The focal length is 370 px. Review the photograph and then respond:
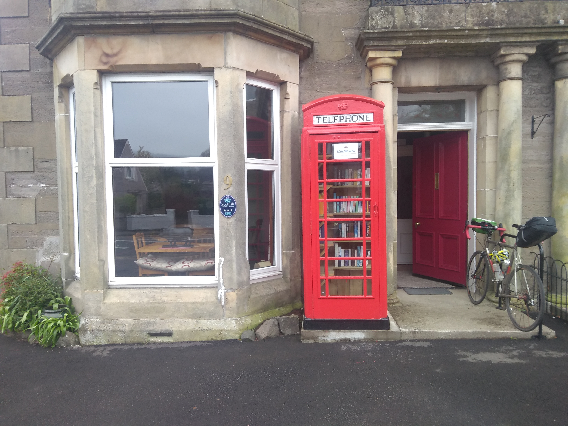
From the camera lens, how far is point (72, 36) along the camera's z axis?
4.65 meters

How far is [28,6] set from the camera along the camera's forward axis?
5.48 m

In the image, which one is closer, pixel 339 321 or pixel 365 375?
pixel 365 375

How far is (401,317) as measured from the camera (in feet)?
16.3

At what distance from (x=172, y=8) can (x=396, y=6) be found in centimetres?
305

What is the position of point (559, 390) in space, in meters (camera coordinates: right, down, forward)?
(2.50, 1.61, 3.38)

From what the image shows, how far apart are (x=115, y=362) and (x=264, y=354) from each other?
5.40 feet

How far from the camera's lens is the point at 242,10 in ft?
14.9

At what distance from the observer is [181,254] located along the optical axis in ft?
16.4

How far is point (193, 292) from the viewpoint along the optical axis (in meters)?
4.77

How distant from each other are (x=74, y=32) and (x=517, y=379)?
6.21 meters

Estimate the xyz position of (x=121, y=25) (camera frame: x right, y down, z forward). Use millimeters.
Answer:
(-1946, -2245, 4453)

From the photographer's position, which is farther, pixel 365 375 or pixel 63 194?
pixel 63 194

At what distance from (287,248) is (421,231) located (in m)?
3.14

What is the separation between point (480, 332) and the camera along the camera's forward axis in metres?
4.50

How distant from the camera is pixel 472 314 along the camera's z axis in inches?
199

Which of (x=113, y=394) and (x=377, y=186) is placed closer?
(x=113, y=394)

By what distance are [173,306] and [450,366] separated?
3245mm

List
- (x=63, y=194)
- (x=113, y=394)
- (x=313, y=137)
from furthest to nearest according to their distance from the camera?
1. (x=63, y=194)
2. (x=313, y=137)
3. (x=113, y=394)

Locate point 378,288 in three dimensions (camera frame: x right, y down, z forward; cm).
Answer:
(113, 90, 446)

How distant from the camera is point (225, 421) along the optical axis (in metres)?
3.04

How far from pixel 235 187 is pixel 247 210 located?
0.53 metres

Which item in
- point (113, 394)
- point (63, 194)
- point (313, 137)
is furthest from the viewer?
point (63, 194)
